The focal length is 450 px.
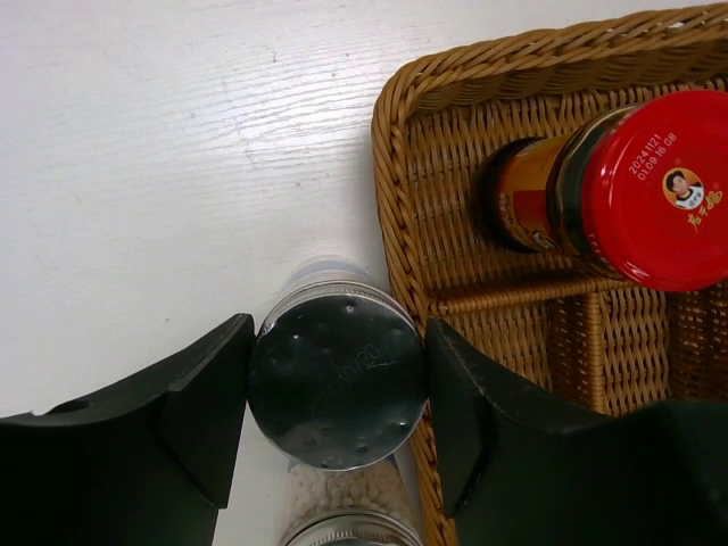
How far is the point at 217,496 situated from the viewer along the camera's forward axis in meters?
0.108

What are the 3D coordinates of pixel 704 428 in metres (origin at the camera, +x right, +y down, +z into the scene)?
(0.026, 0.011, 0.032)

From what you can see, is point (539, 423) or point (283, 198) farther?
point (283, 198)

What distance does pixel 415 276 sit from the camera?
0.225m

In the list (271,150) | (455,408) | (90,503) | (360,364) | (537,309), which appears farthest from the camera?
(537,309)

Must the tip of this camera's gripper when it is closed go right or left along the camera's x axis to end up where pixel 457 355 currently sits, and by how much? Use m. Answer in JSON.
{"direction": "right", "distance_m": 0.030}

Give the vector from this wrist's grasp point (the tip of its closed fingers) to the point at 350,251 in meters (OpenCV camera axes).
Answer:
(0.003, -0.033, 0.131)

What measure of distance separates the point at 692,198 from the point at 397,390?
0.114 metres

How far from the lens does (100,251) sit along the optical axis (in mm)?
267

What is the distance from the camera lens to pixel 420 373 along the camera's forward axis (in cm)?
13.6

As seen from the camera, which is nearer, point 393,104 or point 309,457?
point 309,457

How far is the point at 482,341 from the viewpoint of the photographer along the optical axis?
29.0cm

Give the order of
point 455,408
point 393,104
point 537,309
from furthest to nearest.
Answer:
point 537,309
point 393,104
point 455,408

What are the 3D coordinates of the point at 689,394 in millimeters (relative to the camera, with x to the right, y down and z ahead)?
(220, 77, 291)

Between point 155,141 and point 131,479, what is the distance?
238 mm

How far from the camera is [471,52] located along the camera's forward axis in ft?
0.689

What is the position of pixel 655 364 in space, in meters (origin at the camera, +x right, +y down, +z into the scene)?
(0.206, 0.060, 0.302)

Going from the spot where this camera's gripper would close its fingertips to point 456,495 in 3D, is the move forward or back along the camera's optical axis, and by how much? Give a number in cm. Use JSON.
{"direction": "back", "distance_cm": 5.2}

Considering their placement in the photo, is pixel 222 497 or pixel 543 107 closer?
pixel 222 497

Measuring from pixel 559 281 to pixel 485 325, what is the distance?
62 mm

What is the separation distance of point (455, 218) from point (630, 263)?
0.451 feet

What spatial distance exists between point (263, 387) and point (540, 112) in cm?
23.8

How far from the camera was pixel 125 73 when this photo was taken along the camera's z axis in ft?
0.836

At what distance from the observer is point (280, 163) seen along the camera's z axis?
269 millimetres

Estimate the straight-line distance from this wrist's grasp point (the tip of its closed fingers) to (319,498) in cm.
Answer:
6.8

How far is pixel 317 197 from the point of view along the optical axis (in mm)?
274

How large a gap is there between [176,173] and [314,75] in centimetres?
10.0
